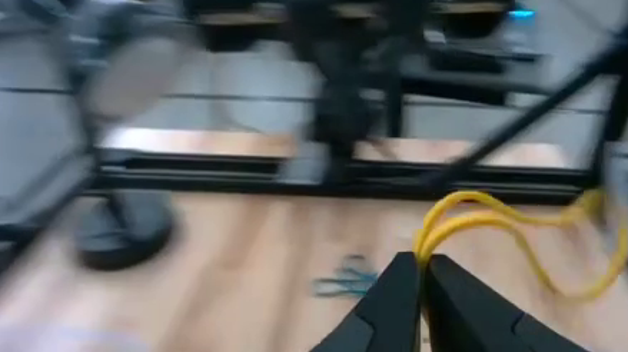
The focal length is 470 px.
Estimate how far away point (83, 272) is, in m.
0.529
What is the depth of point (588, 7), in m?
3.691
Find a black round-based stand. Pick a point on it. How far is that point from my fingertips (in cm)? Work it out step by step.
Where the fingertips would meet: pixel (424, 274), depth ≈ 11.0 cm
Black round-based stand: pixel (125, 229), depth ≈ 55.7 cm
Ahead = object depth - fingertip depth = 55.7 - 11.0 = 44.7 cm
Right of the fingertips ≈ -32.0 cm
Down from the fingertips ≈ 2.5 cm
Straight-line distance = √(ahead² + right² + down²) = √(44.7² + (-32.0)² + 2.5²) = 55.0 cm
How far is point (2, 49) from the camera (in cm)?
351.2
